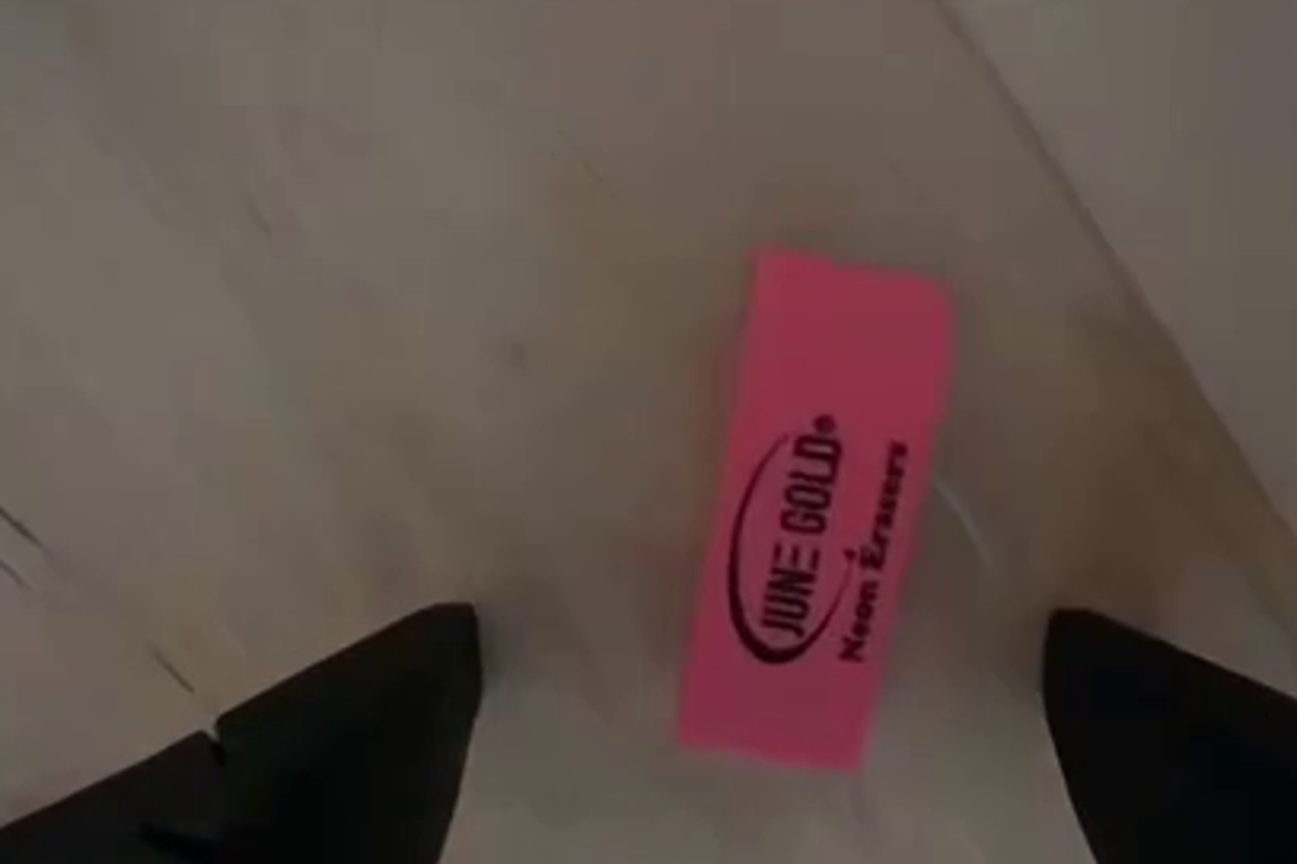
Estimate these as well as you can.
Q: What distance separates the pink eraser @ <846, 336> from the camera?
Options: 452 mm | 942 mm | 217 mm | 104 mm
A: 104 mm
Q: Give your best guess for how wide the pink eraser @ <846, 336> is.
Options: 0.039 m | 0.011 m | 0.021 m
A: 0.021 m
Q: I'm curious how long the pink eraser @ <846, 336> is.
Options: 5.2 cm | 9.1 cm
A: 5.2 cm
